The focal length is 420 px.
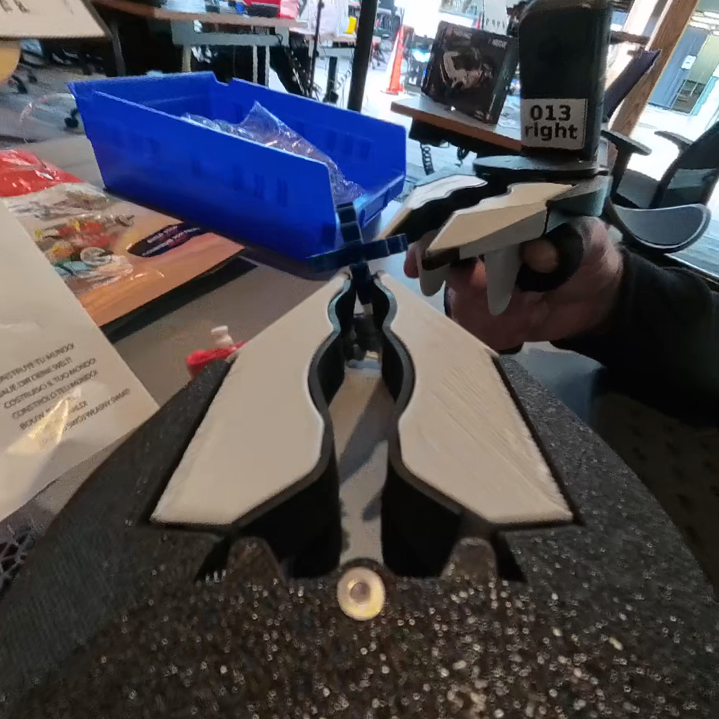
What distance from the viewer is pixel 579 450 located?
7.5cm

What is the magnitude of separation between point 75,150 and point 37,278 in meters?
0.509

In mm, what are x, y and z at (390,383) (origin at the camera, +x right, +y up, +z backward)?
(8, -5, -113)

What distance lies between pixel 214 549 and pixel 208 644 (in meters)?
0.014

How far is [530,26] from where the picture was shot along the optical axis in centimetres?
20.9

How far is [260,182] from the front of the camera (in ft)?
1.213

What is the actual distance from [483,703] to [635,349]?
0.305m

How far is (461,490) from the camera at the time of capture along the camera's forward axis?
0.069 m

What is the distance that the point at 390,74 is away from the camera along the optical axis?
463.5 centimetres

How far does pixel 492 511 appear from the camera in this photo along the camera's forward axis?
2.61 inches

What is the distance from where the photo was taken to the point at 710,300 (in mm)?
276

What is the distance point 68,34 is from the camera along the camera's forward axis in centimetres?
21.0

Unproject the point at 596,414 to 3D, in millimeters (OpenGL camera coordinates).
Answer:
(164, -36, -294)

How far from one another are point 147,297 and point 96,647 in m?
0.290

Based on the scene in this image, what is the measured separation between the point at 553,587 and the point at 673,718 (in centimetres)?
1.5

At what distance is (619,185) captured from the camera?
169.4 cm

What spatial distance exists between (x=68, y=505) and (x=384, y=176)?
524mm

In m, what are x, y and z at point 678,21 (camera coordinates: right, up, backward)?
(2.159, 2.289, -2.611)
